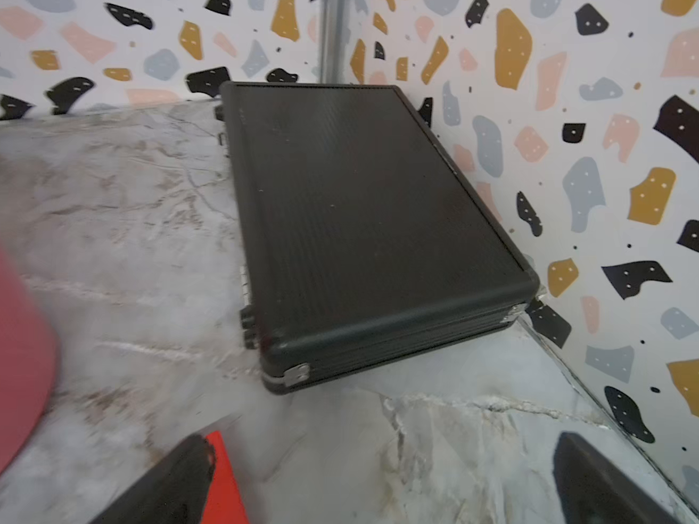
Operator: Find the distance between the black case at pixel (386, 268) and the camera. In mm, please.
Robot: 250
Operator: Is the gripper lined up with the black case to within 16 millimetres? Answer yes or no.
Robot: no
